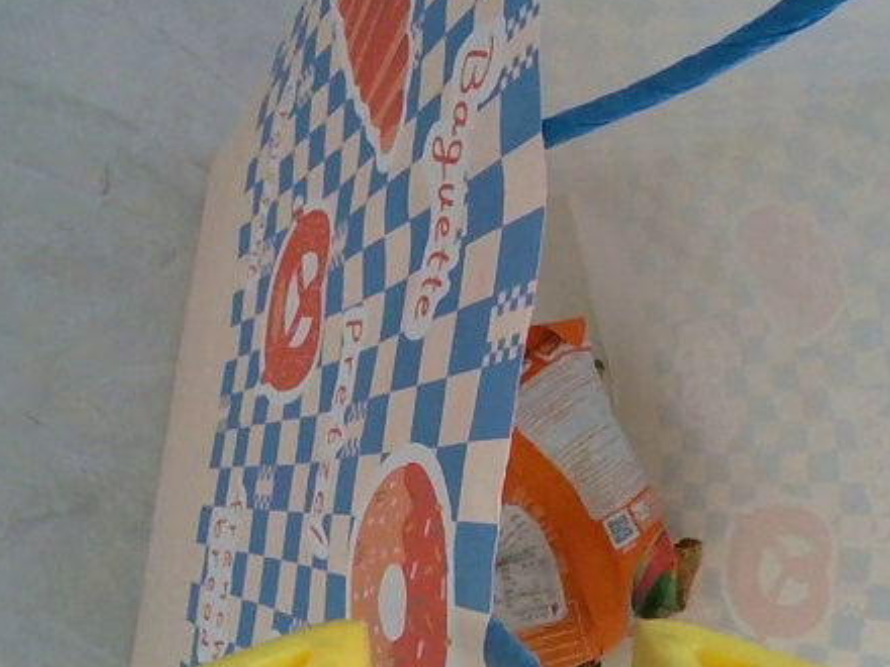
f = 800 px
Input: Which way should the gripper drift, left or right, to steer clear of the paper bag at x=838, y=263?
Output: left
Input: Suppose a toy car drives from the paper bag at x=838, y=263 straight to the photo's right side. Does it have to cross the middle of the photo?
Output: no
